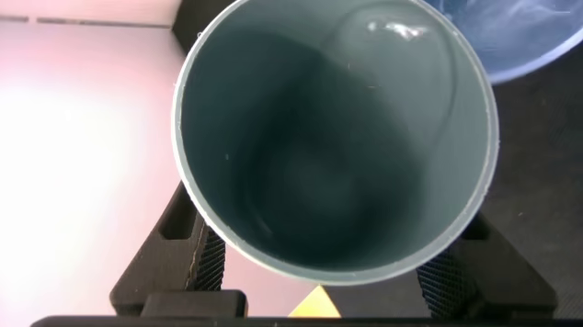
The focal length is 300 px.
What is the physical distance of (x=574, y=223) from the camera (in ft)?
0.596

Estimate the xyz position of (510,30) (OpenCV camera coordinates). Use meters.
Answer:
(0.126, -0.077, 0.172)

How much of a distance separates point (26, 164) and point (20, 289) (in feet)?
0.351

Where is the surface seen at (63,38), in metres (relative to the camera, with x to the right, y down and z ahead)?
(-0.248, -0.137, 0.314)

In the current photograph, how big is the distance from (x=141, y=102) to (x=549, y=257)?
38.8cm

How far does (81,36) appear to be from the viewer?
1.066 feet

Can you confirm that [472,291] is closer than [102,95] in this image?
Yes

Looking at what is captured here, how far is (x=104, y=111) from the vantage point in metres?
0.310

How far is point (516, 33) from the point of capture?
0.170m

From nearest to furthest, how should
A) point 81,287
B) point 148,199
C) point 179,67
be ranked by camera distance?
point 81,287 < point 148,199 < point 179,67

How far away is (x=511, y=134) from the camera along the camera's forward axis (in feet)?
0.623

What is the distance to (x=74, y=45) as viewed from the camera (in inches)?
12.51

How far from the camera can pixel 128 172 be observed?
30.1 centimetres

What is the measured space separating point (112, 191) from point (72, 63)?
148 mm

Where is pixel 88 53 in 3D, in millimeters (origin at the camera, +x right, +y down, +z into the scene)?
(-226, -122, 322)

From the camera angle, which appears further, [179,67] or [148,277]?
[179,67]

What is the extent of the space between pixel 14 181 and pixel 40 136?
0.047m

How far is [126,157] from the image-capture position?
305 mm

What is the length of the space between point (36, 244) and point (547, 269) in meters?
0.387

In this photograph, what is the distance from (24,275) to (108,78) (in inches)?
8.14

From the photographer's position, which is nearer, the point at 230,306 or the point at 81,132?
the point at 230,306

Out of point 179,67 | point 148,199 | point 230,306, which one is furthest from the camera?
point 179,67

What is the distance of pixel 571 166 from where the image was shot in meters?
0.176
